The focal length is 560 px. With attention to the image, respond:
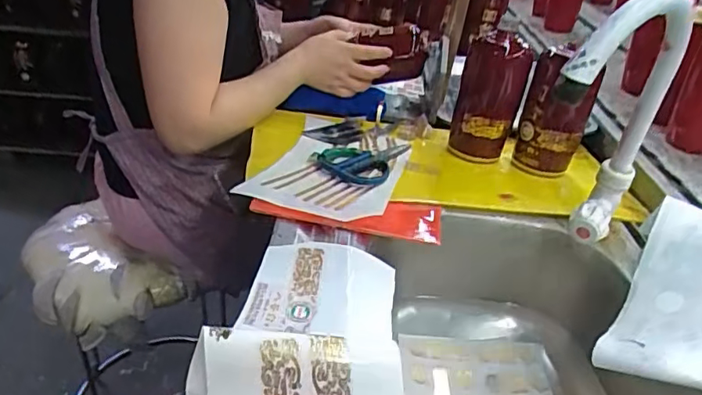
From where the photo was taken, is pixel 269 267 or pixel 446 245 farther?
pixel 446 245

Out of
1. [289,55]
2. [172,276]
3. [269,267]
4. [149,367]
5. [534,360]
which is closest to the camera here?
[269,267]

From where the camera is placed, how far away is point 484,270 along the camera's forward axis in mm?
712

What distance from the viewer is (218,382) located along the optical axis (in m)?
0.372

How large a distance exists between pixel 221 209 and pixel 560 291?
0.498 meters

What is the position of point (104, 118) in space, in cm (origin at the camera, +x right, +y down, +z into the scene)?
(-34.6, -11.1, 77.3)

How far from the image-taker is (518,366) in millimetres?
656

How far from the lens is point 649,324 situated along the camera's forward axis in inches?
21.57

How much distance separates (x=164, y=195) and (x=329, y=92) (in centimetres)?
29.5

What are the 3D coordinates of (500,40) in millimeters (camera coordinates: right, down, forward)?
(204, -215, 773)

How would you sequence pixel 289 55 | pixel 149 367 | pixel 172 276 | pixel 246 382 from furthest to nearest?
1. pixel 149 367
2. pixel 172 276
3. pixel 289 55
4. pixel 246 382

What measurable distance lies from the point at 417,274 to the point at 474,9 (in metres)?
0.872

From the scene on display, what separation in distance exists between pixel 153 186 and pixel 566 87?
1.924 ft

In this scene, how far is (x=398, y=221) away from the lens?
0.639 metres

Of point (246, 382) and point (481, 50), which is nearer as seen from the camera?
point (246, 382)

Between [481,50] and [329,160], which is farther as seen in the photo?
[481,50]

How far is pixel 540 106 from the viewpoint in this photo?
2.500 feet

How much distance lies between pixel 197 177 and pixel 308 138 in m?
0.181

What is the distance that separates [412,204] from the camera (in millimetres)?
675

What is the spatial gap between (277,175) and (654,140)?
1.997ft

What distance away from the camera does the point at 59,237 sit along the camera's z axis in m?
0.945

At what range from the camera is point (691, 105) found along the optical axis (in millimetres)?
890

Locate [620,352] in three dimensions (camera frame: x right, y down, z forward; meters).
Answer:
(0.251, 0.145, 0.524)
